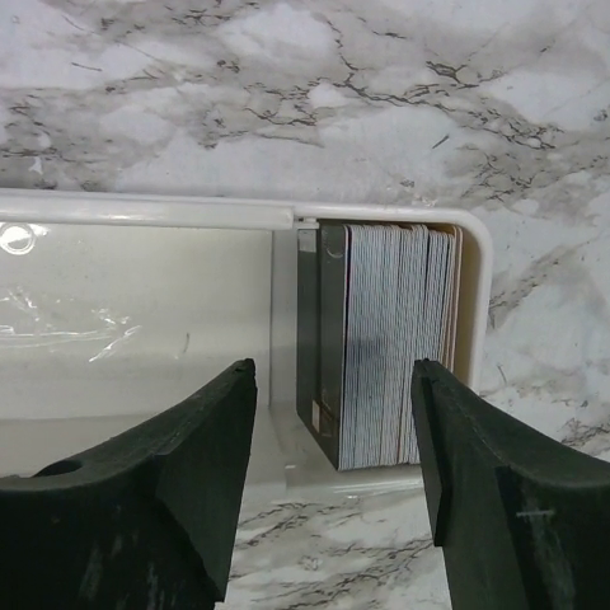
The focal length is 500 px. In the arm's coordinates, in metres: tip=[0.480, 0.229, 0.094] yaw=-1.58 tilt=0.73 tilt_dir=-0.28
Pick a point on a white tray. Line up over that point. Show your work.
White tray: pixel (97, 308)
Going straight down, the gripper lands at: (323, 352)
Error right in the picture ≈ -0.082 m
Error up in the picture ≈ 0.013 m
Picture right, in the arm's axes = (cos(yaw), sin(yaw)) = (cos(-1.58), sin(-1.58)) = (-0.009, -1.000)
Picture up, in the arm's axes = (-sin(yaw), cos(yaw)) = (1.000, -0.009)
Move = error right × picture right + error up × picture up = -0.082 × (-0.009, -1.000) + 0.013 × (1.000, -0.009) = (0.014, 0.082) m
New position = tip + move = (0.480, 0.229) + (0.014, 0.082) = (0.494, 0.311) m
Length of the move = √(0.014² + 0.082²) = 0.083 m
Lined up before moving (within 0.02 m)? 0.083 ≥ 0.02, so no
